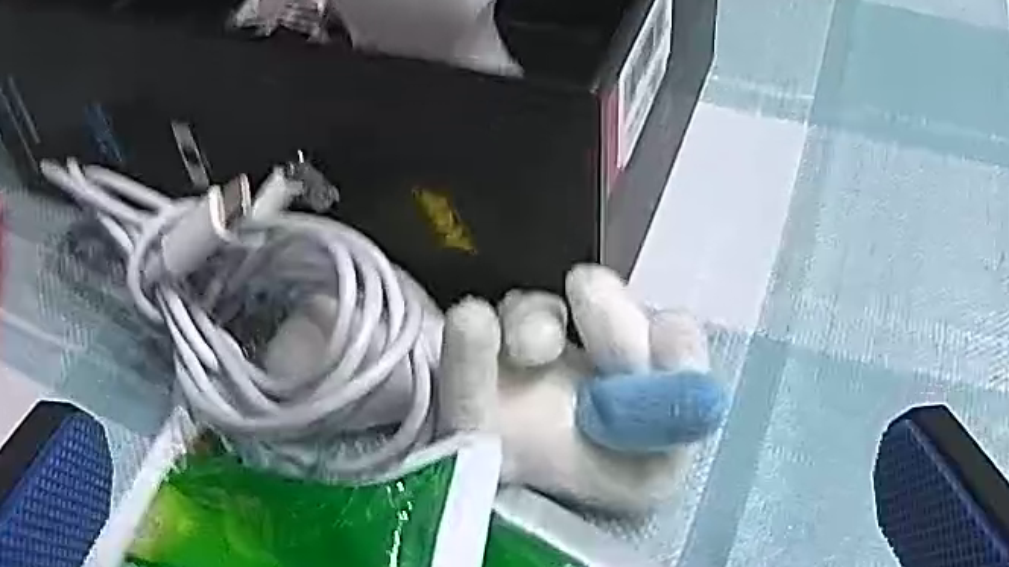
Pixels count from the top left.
[request] Ignore everything else; how wide is the plush toy?
[reply] It's about 4.8 cm across.
[request] Between the plush toy and the black box at column 99, row 40, which is further from where the shot was taken?
[reply] the black box
